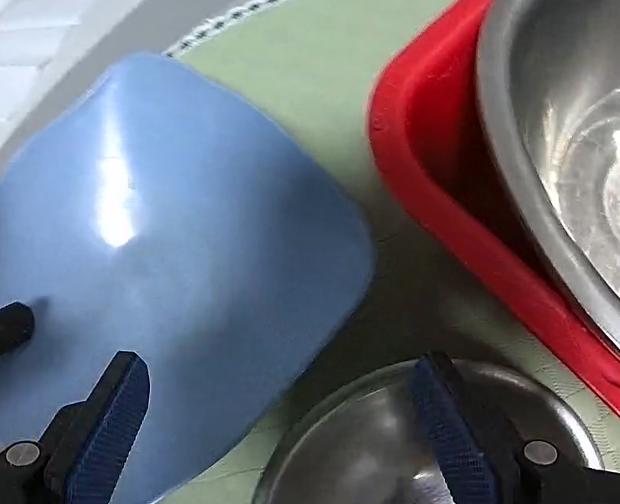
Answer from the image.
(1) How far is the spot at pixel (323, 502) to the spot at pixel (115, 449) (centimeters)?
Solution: 8.3 centimetres
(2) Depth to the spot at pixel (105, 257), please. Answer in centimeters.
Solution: 22.0 centimetres
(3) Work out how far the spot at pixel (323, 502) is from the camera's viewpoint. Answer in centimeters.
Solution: 14.2 centimetres
